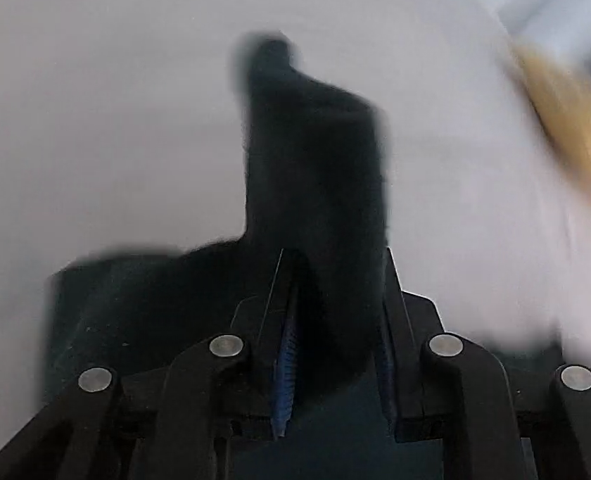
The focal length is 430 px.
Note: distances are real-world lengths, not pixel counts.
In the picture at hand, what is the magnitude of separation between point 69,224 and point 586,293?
57.7 cm

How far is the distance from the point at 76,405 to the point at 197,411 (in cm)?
2.3

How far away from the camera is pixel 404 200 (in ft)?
1.367

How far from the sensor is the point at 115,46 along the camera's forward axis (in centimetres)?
35.6

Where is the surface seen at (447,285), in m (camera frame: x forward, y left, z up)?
(0.374, -0.134, -0.044)

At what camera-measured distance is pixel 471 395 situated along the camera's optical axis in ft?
0.214

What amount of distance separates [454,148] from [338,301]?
48.8 centimetres

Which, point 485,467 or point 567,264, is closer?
point 485,467

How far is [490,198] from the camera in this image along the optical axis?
497 millimetres

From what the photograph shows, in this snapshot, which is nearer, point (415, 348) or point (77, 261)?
point (415, 348)

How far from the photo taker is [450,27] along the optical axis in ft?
2.887

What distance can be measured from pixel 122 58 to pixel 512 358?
0.452m

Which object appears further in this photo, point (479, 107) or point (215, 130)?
point (479, 107)

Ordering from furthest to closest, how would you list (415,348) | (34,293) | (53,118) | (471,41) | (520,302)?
(471,41) → (520,302) → (53,118) → (34,293) → (415,348)

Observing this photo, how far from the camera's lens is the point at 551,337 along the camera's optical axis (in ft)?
1.300

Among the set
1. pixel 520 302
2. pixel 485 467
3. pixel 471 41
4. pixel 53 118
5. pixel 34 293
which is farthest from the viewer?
pixel 471 41

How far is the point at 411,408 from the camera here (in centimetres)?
7.0

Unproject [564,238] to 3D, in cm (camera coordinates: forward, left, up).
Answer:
(53.2, -37.7, -1.5)

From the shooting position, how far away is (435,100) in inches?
23.07

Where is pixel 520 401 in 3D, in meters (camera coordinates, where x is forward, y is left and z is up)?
(0.068, -0.039, -0.032)

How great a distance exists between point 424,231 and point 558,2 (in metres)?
3.403

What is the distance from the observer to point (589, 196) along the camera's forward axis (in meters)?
0.682

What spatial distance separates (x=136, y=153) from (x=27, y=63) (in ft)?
0.450
